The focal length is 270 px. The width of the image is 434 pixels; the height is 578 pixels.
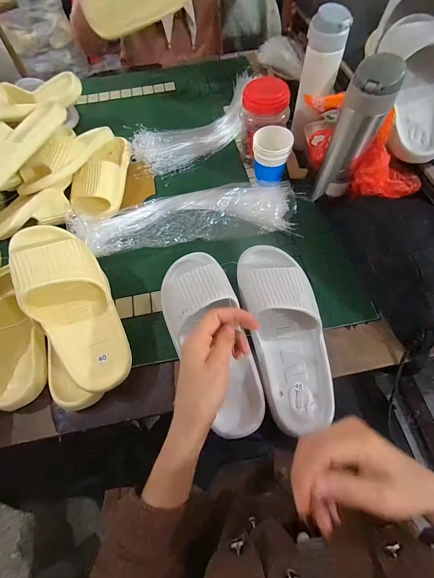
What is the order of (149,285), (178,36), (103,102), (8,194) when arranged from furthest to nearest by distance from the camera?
(178,36)
(103,102)
(8,194)
(149,285)

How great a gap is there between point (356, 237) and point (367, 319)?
145mm

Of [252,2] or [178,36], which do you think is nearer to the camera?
[178,36]

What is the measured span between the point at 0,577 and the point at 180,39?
1.296 metres

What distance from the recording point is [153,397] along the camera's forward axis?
1.330ft

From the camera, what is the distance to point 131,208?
0.533m

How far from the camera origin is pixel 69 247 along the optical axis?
1.286 feet

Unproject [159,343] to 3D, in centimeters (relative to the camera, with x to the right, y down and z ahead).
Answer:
(-9.2, 8.7, 43.4)

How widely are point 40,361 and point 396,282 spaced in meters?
0.558

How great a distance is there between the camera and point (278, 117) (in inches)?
21.14

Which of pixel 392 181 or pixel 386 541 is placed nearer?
pixel 386 541

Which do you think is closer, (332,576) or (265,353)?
(332,576)

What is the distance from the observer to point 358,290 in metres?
0.459

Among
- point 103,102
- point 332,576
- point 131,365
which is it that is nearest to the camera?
point 332,576

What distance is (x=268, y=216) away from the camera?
0.499 m

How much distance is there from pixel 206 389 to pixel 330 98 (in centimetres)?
52.1

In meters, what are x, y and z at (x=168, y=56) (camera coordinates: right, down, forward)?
(-0.164, -0.785, 0.917)

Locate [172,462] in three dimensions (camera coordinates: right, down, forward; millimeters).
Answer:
(-43, 165, 258)

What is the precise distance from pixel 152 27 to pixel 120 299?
955 millimetres

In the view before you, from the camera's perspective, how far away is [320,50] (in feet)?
1.596

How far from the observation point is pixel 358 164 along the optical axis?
455 mm

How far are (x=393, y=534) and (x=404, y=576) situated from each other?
40mm

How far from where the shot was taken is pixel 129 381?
41.0 centimetres
